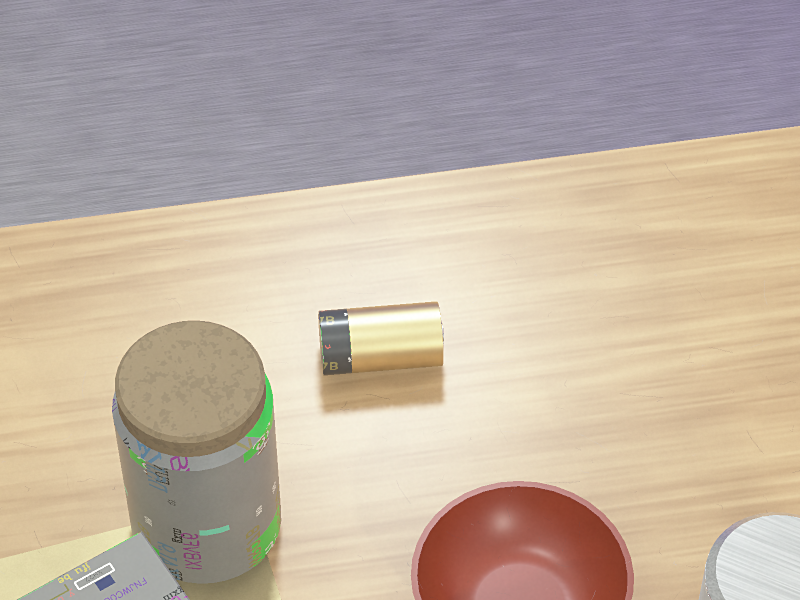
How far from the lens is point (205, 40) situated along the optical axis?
2.574 metres

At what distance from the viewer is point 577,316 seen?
4.096 feet

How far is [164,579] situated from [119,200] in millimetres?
1497

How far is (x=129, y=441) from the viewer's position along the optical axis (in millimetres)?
1074

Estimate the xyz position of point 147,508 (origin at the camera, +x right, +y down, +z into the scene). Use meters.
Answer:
(-0.116, 0.096, 1.105)

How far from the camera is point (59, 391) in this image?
4.001 ft

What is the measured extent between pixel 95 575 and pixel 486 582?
9.54 inches

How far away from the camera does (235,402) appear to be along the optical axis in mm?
1064

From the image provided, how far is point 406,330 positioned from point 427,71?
1.368 meters

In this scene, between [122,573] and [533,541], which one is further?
[533,541]

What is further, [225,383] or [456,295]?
[456,295]

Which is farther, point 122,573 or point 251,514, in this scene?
point 251,514

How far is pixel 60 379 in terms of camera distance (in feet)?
4.015

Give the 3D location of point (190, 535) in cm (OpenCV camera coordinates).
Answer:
(-9.7, 10.9, 111.0)

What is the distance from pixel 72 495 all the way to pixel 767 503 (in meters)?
0.341

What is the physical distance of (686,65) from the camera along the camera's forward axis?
8.377 ft

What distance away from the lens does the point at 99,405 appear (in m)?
1.214
